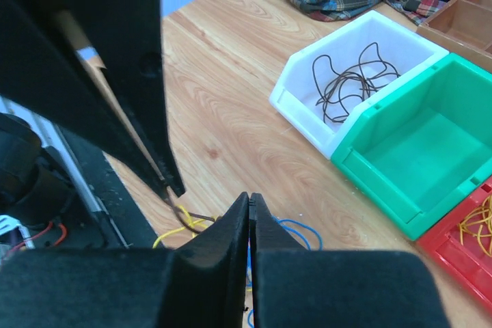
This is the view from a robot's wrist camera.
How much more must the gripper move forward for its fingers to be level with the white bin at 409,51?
approximately 26.3 cm

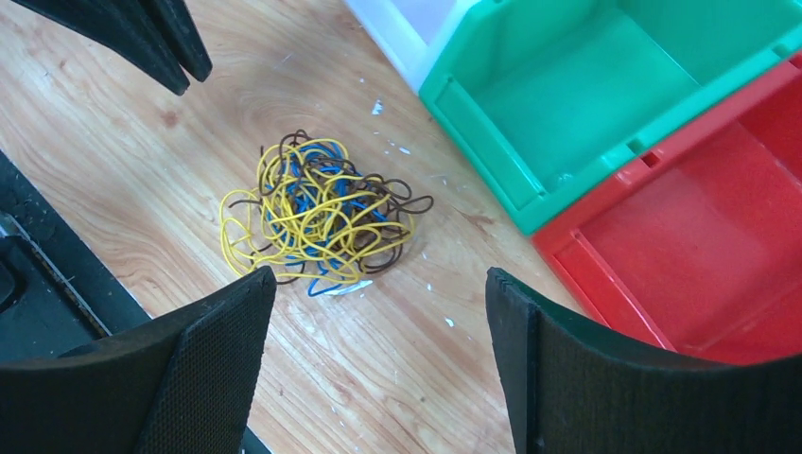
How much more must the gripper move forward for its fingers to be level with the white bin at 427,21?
approximately 25.1 cm

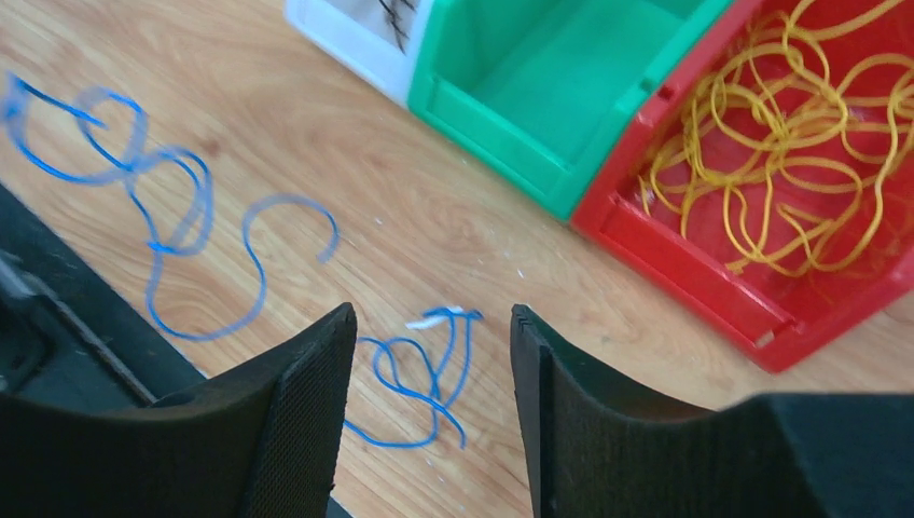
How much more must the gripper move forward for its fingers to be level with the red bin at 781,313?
approximately 3.1 cm

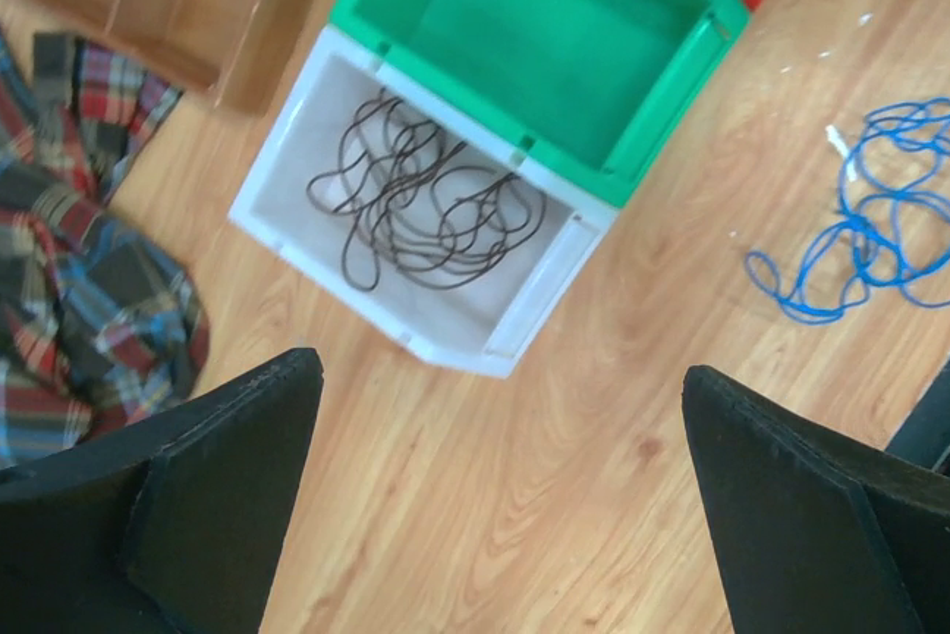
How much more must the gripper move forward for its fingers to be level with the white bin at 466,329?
approximately 15.0 cm

